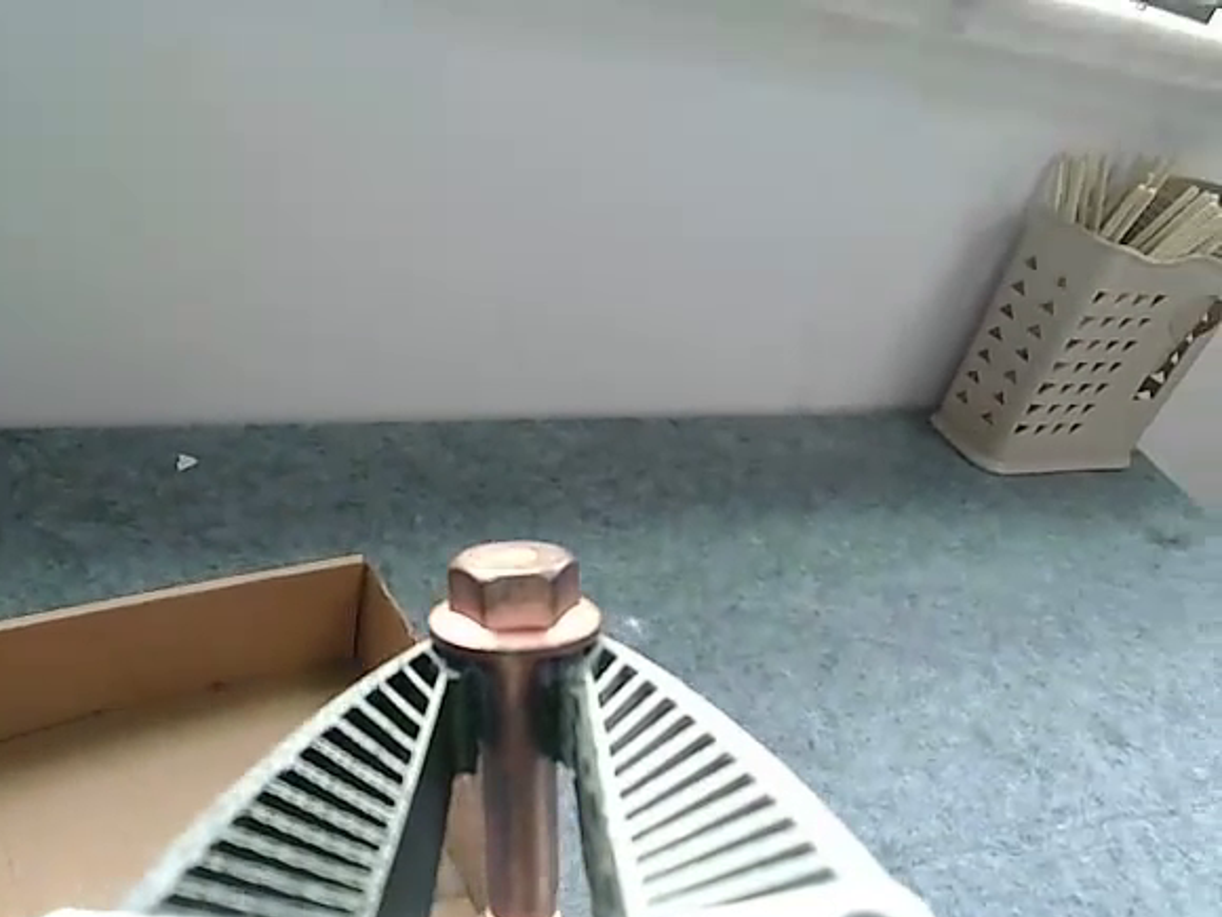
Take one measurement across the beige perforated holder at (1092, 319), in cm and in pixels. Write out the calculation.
Actual size ≈ 15.7 cm
Edges: (1026, 471), (1133, 251)
Size in pixels = √((1133 - 1026)² + (471 - 251)²) = 245 px
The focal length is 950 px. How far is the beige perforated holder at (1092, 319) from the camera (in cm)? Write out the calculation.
Distance from the camera = focal length × actual size / size in pixels = 950 × 15.7 / 245 = 60.9 cm
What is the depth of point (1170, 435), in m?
0.759
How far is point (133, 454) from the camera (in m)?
0.452
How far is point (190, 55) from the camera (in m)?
0.380
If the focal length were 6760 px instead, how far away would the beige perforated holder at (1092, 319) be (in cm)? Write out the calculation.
Distance from the camera = focal length × actual size / size in pixels = 6760 × 15.7 / 245 = 433.2 cm
